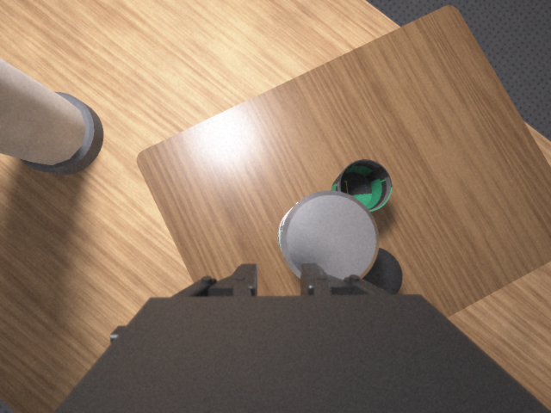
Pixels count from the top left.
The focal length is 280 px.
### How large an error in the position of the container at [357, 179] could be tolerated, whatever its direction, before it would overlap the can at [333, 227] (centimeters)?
0.6 cm.

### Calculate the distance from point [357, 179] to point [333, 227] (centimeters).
12.6 cm.

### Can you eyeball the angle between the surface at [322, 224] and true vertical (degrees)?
90°.

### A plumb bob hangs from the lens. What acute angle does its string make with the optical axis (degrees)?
5°.

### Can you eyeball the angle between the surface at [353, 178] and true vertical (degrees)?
90°.

